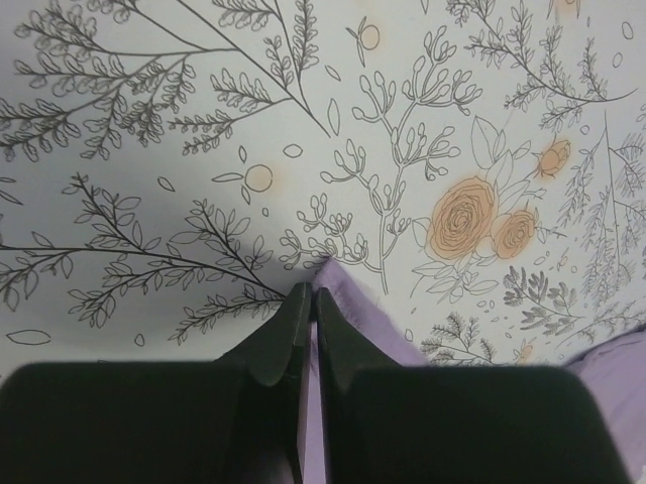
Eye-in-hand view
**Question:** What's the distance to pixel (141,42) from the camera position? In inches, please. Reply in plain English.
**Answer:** Looking through the camera, pixel (141,42) is about 3.8in away.

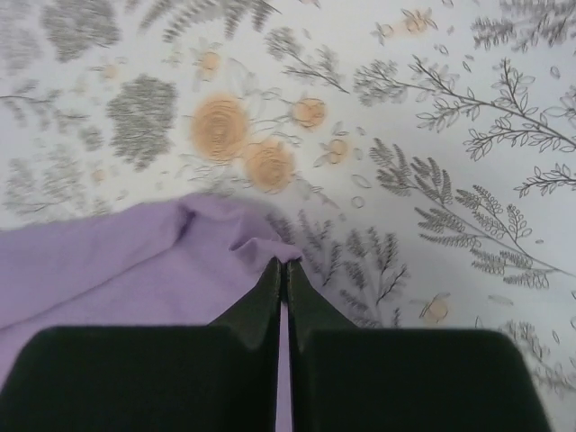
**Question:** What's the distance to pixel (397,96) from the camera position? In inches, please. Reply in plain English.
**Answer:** Looking through the camera, pixel (397,96) is about 7.2in away.

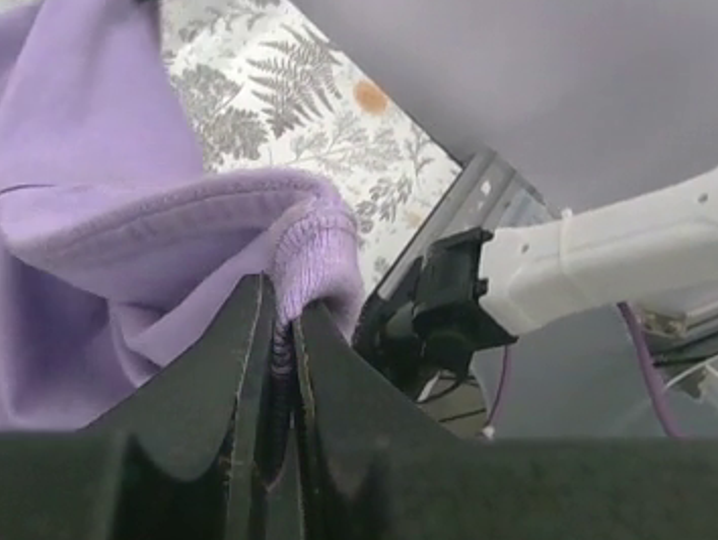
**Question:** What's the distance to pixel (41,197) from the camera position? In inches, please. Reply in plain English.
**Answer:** Looking through the camera, pixel (41,197) is about 8.7in away.

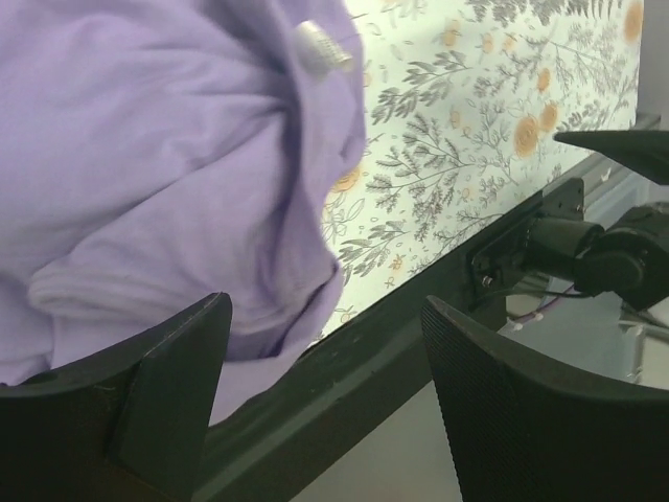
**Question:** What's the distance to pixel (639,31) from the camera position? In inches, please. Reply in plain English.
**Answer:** Looking through the camera, pixel (639,31) is about 18.6in away.

